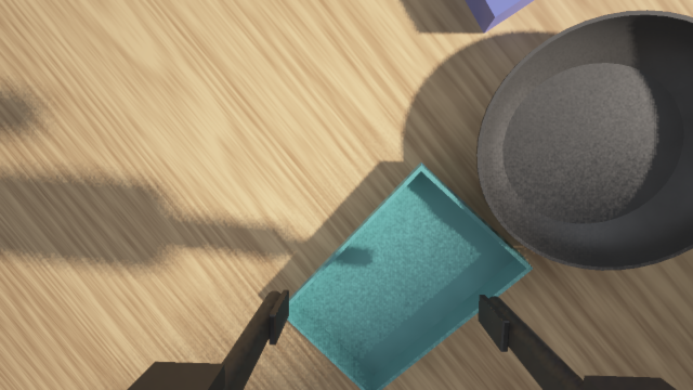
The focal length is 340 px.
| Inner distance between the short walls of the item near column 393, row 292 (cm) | 10.6 cm |
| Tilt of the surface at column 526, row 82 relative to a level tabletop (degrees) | 37° |
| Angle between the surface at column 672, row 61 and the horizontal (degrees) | 41° |
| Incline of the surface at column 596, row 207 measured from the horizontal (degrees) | 0° |
